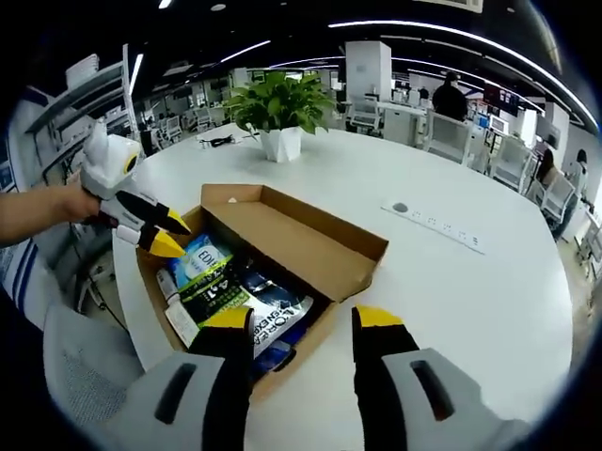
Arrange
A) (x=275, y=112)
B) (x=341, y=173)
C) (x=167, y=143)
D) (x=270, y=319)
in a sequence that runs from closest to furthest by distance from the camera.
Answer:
(x=270, y=319)
(x=275, y=112)
(x=341, y=173)
(x=167, y=143)

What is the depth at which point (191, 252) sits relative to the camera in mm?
318

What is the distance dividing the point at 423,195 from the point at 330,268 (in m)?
0.40

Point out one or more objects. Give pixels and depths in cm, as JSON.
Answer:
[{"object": "socket strip", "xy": [433, 224], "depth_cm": 38.5}]

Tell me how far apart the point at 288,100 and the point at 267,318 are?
0.60 metres

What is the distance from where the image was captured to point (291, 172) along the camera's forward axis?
0.61 m

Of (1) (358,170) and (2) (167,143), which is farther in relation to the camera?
(2) (167,143)

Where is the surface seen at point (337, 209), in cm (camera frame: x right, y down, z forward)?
(8.0, -2.8, 44.5)

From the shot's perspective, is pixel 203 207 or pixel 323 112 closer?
pixel 203 207

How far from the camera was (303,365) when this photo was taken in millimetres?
201

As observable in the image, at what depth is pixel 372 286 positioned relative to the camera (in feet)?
0.94

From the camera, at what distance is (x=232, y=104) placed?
22.08 inches

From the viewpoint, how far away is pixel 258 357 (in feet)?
0.53

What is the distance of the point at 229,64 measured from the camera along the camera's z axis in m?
4.79

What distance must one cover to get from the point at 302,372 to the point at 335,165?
593 mm

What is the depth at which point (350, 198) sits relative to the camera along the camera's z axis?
0.48 metres

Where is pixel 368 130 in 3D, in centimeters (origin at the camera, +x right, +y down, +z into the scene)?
(111.1, -154.6, 293.3)

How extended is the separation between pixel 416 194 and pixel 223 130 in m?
1.42
